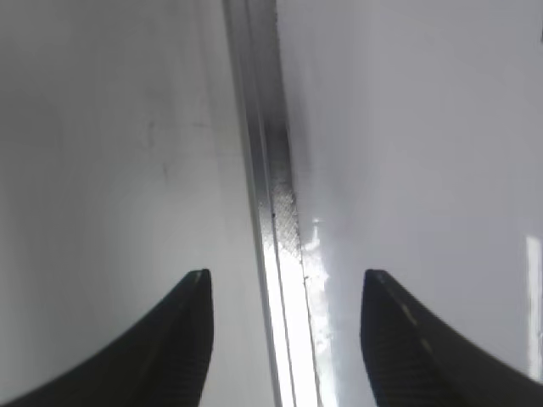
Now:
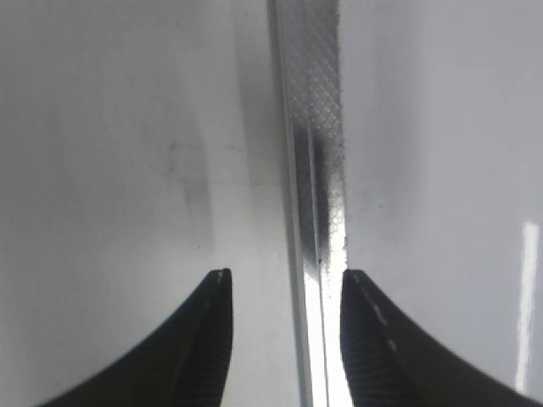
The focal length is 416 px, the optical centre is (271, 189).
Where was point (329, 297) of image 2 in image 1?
[288, 251]
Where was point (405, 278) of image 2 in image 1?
[351, 233]
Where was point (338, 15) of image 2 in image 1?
[277, 16]
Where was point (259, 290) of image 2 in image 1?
[228, 248]
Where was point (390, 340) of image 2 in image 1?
on the gripper
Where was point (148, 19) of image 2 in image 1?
[126, 25]
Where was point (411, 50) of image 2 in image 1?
[338, 41]
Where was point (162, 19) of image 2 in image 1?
[137, 25]
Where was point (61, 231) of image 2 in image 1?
[61, 201]
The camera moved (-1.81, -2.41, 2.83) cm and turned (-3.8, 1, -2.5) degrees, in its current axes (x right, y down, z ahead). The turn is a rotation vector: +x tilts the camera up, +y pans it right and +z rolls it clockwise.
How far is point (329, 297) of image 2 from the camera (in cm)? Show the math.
Match in image 1: (288, 251)
Lens distortion: small
Without the rotation = (288, 251) rotated by (3.8, -1, 2.5) degrees = (279, 224)
Disparity in y = 224 - 297 = -73 px
Pixels from centre = 224 - 189 = 35 px
Depth = (focal length × move down - pixels from centre × move ahead) / disparity = (416 × (-2.41) - 35 × 2.83) / (-73) = (-1002.56 - 99.05) / (-73) = -1101.61 / (-73) = 15.1 cm
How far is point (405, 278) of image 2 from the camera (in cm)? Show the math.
Match in image 1: (351, 233)
Lens distortion: small
Without the rotation = (351, 233) rotated by (3.8, -1, 2.5) degrees = (342, 208)
Disparity in y = 208 - 278 = -70 px
Pixels from centre = 208 - 189 = 19 px
Depth = (focal length × move down - pixels from centre × move ahead) / disparity = (416 × (-2.41) - 19 × 2.83) / (-70) = (-1002.56 - 53.77) / (-70) = -1056.33 / (-70) = 15.1 cm
